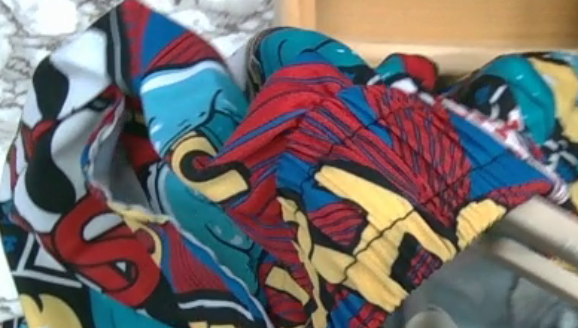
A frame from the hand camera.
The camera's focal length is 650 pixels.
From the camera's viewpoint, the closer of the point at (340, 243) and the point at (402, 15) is the point at (340, 243).
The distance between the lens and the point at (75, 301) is 31.5 centimetres.
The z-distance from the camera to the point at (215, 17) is 37.4 centimetres.
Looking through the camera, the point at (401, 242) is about 11.4 centimetres away.
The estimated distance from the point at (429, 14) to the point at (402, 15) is 1.7 centimetres.
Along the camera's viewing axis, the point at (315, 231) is 12.1 centimetres out.
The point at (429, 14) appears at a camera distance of 38.2 centimetres.
